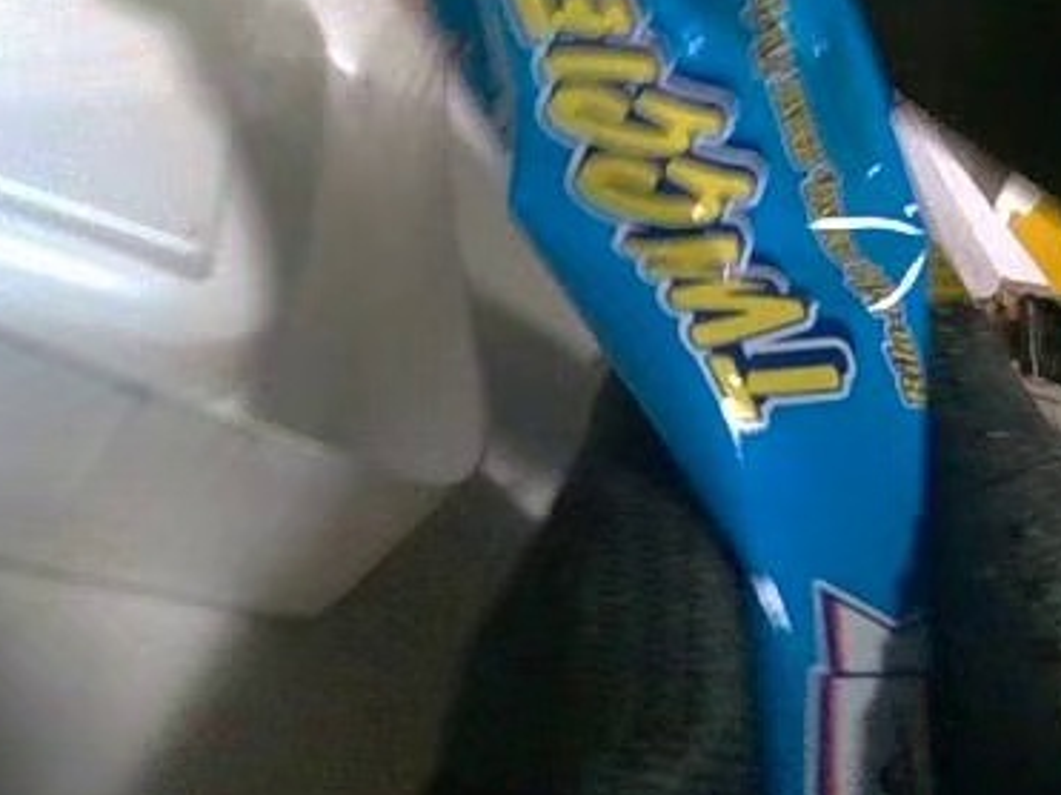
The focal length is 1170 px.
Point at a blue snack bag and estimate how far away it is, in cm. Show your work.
Position in the image: (662, 44)
Edges: (572, 296), (900, 160)
Apparent span = sqrt((900 - 572)**2 + (296 - 160)**2) = 355 px
Physical span ~ 2.3 cm
Depth = focal length * physical span / apparent span = 1170 * 2.3 / 355 = 7.6 cm
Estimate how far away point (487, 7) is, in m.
0.08
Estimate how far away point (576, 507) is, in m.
0.07
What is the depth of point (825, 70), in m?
0.07
